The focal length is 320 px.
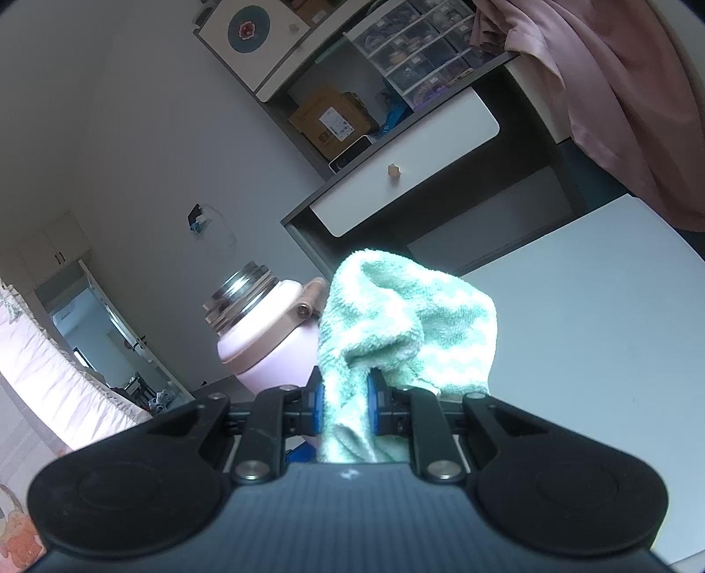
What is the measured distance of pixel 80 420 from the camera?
442 millimetres

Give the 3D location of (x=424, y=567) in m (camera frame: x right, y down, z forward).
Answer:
(0.011, 0.037, 0.032)

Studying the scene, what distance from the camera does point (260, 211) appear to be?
1800mm

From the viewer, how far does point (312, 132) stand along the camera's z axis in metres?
1.233

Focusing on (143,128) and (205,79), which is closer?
(205,79)

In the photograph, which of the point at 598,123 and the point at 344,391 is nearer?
the point at 344,391

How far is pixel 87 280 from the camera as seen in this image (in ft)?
10.444

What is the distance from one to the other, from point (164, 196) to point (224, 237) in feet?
2.009

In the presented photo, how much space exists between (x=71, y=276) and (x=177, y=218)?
2321 mm

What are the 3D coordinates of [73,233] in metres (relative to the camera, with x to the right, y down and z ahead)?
(-3.129, -0.713, 2.757)

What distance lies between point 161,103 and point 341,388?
89.30 inches

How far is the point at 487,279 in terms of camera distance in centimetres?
38.5

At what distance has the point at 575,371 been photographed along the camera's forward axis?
0.615 ft

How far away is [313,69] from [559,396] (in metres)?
1.483

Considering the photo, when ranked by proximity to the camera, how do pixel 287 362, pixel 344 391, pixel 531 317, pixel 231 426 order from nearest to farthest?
pixel 231 426 → pixel 344 391 → pixel 287 362 → pixel 531 317

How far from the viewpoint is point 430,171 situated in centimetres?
75.1

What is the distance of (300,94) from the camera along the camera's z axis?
129.1cm

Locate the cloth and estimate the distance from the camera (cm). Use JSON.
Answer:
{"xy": [397, 318], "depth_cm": 11.7}

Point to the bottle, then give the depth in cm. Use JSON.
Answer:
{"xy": [265, 335], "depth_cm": 19.5}
